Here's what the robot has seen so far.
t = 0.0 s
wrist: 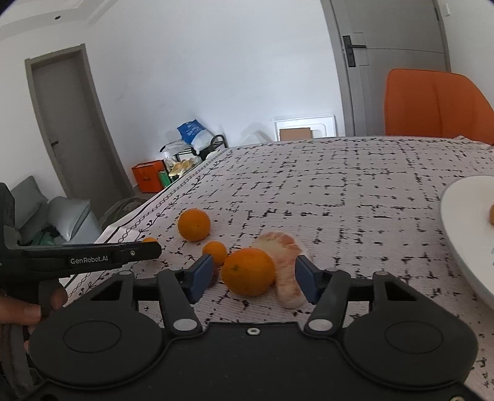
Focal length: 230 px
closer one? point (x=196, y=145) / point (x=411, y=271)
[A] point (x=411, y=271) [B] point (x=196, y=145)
A
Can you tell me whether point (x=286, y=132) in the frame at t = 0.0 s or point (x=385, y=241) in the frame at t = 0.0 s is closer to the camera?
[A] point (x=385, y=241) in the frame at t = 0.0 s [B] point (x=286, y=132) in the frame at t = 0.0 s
A
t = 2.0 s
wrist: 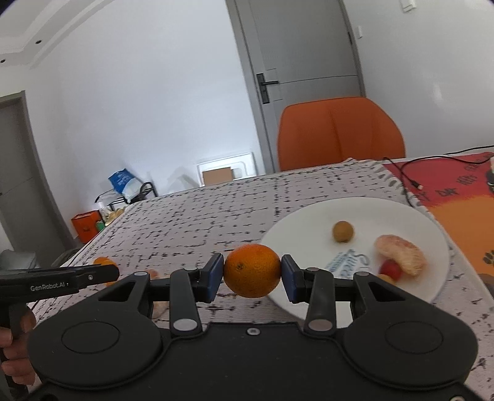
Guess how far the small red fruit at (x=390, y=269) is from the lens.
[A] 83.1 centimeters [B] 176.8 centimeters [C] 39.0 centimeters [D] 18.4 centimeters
D
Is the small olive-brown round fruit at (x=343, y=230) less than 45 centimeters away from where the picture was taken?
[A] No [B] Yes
B
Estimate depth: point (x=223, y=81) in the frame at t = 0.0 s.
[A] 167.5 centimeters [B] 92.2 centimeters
A
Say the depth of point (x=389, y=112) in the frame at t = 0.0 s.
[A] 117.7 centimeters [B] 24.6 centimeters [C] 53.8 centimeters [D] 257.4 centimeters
C
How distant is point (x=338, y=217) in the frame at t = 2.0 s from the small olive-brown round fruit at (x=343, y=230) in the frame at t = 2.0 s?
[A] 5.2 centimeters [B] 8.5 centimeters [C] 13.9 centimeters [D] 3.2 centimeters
D
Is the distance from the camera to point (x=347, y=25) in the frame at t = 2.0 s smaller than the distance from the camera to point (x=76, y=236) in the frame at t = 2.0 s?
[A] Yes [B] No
A
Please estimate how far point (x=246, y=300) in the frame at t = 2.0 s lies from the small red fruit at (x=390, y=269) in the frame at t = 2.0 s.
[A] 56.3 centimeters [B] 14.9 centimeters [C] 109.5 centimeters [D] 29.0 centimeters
B
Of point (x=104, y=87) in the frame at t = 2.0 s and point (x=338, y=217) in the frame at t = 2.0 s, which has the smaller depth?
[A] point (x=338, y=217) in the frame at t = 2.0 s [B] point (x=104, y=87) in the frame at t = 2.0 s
A
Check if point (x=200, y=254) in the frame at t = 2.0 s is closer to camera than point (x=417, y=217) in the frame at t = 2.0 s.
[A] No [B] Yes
A
